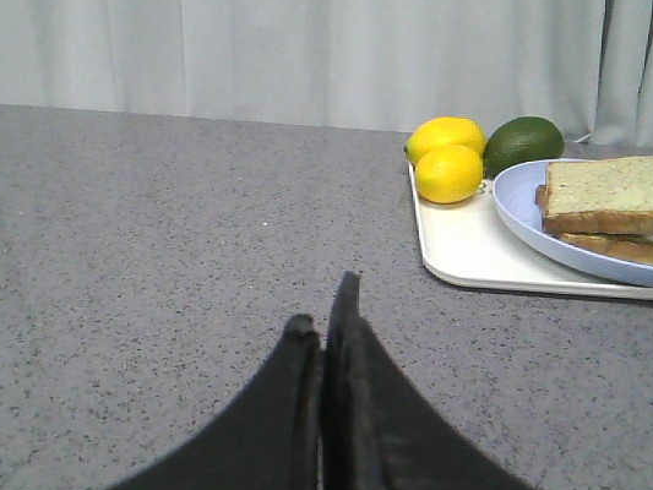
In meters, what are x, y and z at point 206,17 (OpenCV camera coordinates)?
(-0.144, -0.273, 0.718)

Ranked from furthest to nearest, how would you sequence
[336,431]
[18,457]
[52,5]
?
[52,5]
[18,457]
[336,431]

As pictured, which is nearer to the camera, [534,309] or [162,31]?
[534,309]

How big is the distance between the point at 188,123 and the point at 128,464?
1.750ft

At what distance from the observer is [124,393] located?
36.0cm

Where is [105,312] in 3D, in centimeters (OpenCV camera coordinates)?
(-15.4, 4.7, 42.6)

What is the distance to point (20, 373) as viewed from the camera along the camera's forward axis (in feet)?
1.219

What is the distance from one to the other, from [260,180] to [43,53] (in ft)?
1.166

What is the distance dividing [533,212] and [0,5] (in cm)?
66.3

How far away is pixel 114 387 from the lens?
365 mm

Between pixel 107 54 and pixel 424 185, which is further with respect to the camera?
pixel 107 54

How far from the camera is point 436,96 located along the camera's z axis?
0.768m

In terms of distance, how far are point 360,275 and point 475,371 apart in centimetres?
12.8

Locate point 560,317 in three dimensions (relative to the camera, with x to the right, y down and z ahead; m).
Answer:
(0.171, 0.053, 0.442)

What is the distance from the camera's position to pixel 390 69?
0.750 meters

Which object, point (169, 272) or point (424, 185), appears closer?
point (169, 272)

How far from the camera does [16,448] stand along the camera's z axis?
32.4 centimetres

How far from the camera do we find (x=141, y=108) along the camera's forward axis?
2.577ft

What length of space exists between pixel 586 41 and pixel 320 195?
389 millimetres

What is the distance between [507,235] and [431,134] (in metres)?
0.142

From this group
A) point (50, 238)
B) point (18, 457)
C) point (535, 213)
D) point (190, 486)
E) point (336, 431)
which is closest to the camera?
point (190, 486)

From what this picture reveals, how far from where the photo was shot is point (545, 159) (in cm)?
62.4

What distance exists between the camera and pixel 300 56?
743 millimetres
